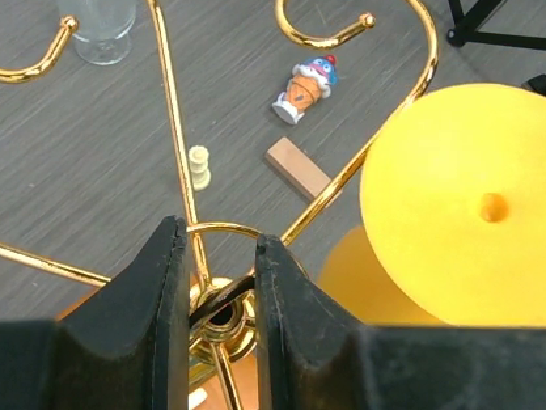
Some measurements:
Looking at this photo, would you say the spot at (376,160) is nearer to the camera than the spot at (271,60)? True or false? true
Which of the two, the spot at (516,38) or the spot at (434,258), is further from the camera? the spot at (516,38)
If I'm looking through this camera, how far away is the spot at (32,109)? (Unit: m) 0.511 meters
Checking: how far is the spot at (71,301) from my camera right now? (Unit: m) 0.459 meters
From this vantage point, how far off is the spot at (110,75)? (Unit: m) 0.537 meters
